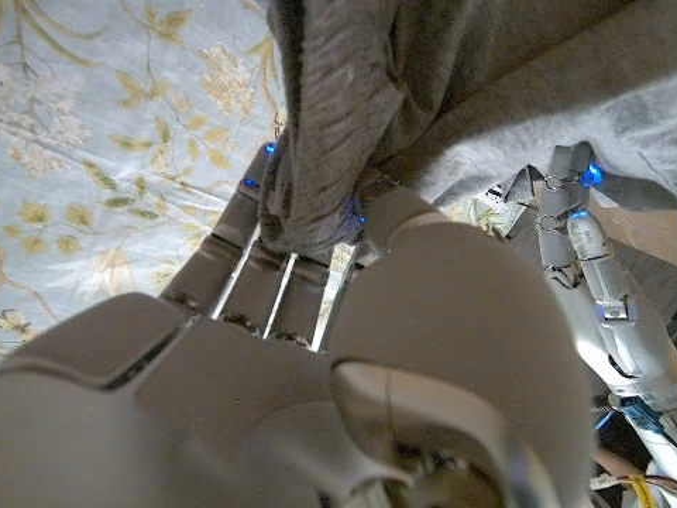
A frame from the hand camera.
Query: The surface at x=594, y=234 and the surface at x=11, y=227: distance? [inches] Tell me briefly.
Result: The straight-line distance between the surface at x=594, y=234 and the surface at x=11, y=227 is 25.0 inches.
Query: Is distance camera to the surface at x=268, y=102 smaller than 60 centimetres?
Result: Yes
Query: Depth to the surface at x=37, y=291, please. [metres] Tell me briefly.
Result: The surface at x=37, y=291 sits 0.427 metres from the camera.
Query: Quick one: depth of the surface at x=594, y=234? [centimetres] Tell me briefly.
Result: From where the picture was taken, the surface at x=594, y=234 is about 25.0 centimetres away.
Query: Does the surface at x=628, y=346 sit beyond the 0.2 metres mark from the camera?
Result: Yes
